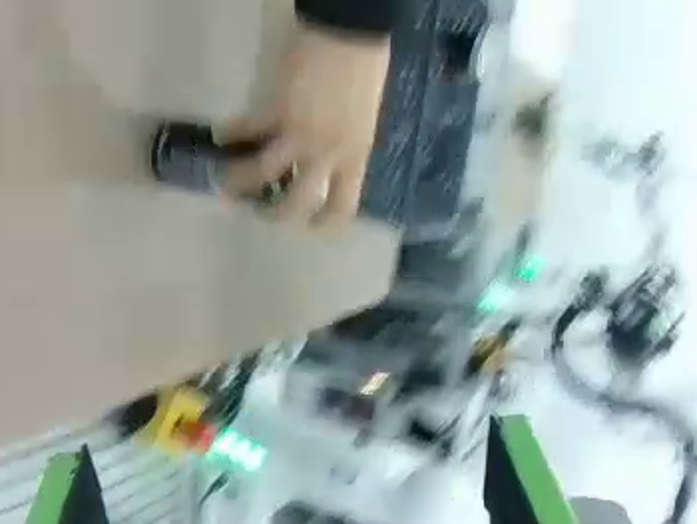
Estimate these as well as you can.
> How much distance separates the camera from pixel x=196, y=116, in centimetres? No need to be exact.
about 59 centimetres
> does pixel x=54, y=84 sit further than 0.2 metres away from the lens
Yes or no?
yes
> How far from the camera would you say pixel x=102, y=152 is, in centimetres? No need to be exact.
about 50 centimetres
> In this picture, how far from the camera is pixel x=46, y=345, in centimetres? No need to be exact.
about 49 centimetres
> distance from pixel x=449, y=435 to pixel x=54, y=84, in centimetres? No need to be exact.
about 247 centimetres
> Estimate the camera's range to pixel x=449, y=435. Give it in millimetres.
about 2711 millimetres
